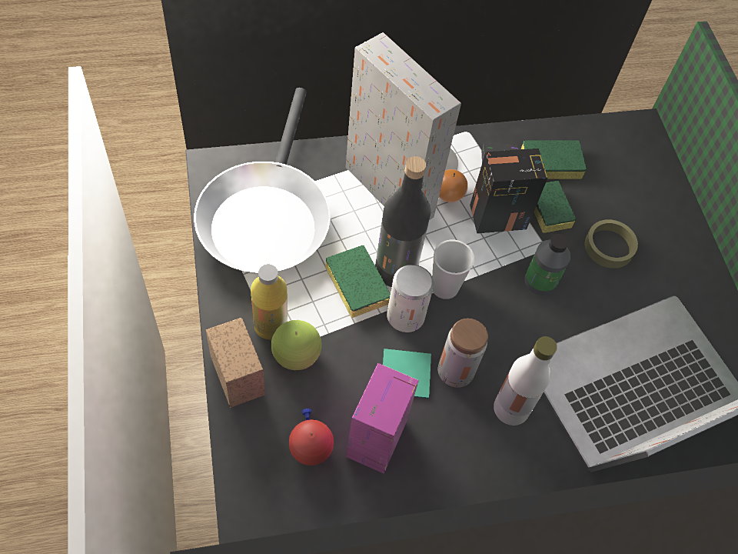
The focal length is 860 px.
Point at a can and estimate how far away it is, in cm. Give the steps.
Position in the image: (410, 298)
Endpoints: (390, 293), (428, 303)
Apparent span = √((428 - 390)² + (303 - 293)²) = 39 px
Physical span ≈ 6.3 cm
Depth = focal length · physical span / apparent span = 860 · 6.3 / 39 = 138.9 cm
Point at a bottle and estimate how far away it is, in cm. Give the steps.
Position in the image: (268, 302)
Endpoints: (251, 301), (287, 301)
Apparent span = 287 - 251 = 36 px
Physical span ≈ 5.5 cm
Depth = focal length · physical span / apparent span = 860 · 5.5 / 36 = 131.4 cm
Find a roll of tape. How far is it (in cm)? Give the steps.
Position in the image: (617, 229)
Endpoints: (588, 232), (633, 255)
Apparent span = √((633 - 588)² + (255 - 232)²) = 51 px
Physical span ≈ 9.1 cm
Depth = focal length · physical span / apparent span = 860 · 9.1 / 51 = 153.5 cm
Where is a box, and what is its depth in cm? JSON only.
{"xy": [397, 121], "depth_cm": 140.2}
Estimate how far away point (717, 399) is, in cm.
144.1
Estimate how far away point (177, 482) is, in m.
2.180
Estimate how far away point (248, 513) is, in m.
1.300
